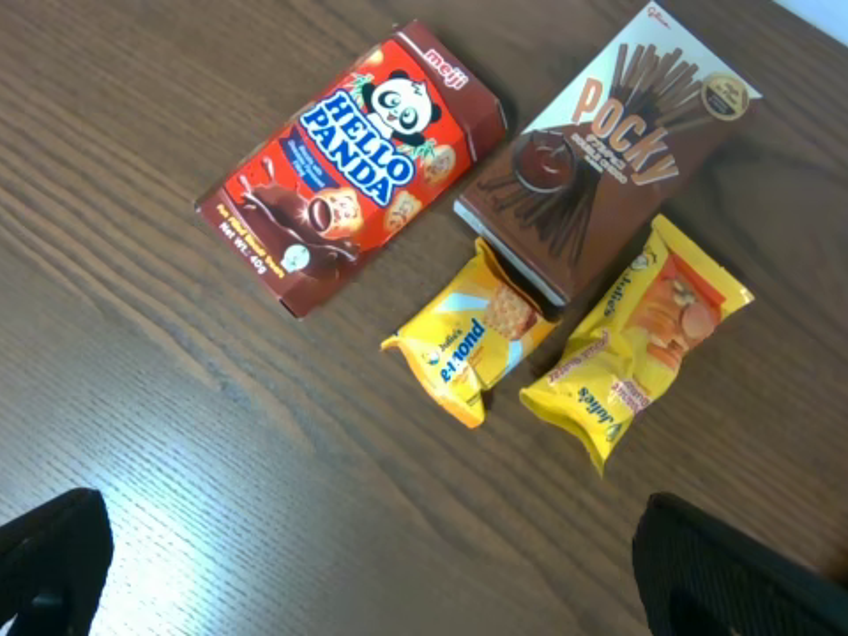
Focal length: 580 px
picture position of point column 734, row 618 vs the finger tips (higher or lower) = lower
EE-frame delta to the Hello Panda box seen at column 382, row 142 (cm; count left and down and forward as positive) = -0.7, -2.8, 20.7
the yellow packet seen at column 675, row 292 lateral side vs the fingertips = right
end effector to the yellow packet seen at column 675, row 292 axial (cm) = 18.4
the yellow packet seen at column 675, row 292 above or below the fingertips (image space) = above
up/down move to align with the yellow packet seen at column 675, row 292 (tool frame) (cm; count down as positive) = 3.9
